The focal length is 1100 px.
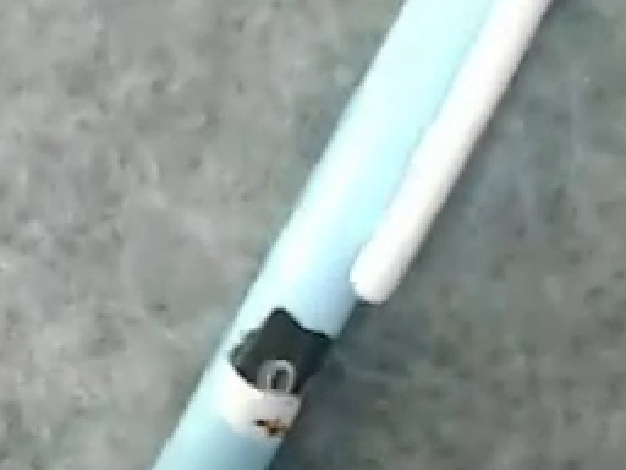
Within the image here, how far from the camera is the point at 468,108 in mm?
128

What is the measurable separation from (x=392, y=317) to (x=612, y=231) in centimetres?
2.6

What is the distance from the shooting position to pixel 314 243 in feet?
0.43

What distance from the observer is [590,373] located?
126 millimetres

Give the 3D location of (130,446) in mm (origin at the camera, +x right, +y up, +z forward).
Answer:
(-23, -27, 137)

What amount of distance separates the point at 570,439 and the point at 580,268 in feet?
0.06

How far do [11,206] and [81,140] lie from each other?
13 mm

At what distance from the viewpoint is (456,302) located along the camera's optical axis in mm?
130

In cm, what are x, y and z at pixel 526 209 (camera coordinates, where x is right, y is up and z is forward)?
(2.4, 0.3, 12.9)

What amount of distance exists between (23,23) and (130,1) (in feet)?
0.05

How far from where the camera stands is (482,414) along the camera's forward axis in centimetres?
12.8

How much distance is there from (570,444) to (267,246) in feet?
0.14

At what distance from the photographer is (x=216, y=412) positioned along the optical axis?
13.1 centimetres

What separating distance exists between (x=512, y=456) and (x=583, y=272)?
22mm

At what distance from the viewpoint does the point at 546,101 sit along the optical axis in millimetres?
129

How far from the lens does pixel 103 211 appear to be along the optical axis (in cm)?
14.0

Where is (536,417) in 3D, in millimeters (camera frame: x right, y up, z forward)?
(25, -21, 127)

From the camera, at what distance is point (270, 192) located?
0.14 m
